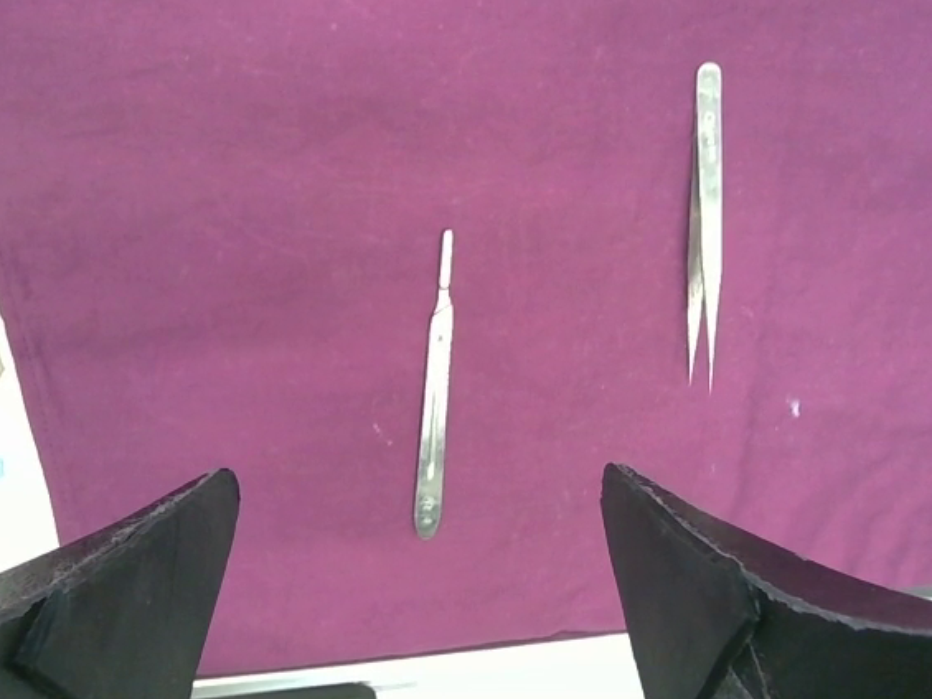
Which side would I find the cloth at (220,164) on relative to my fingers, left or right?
left
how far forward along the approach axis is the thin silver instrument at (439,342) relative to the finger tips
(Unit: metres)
0.102
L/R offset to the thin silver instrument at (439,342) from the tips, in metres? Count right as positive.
+0.002
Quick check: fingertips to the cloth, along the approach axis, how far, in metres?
0.125
